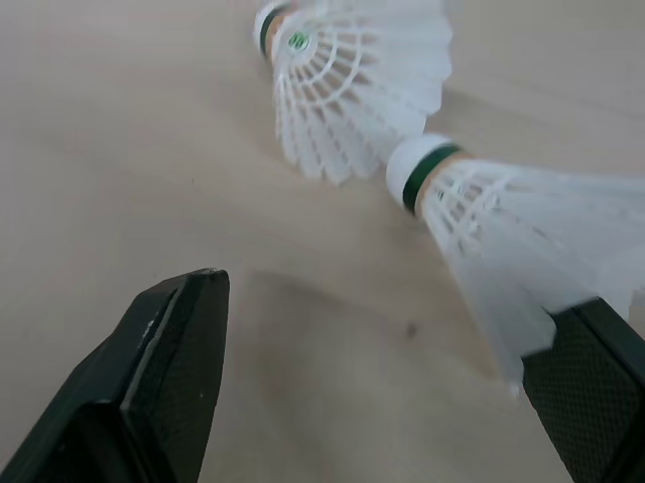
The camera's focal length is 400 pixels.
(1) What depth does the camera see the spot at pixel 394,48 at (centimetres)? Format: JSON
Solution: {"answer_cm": 13.7}
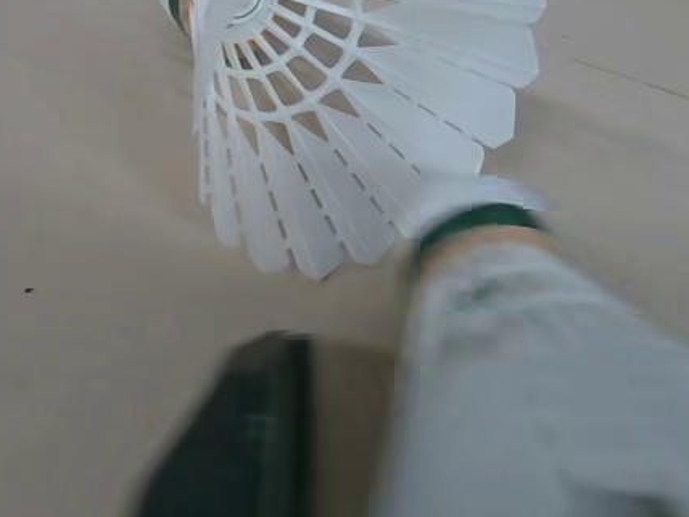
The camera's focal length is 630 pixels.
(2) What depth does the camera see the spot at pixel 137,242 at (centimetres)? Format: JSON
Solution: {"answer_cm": 11.0}
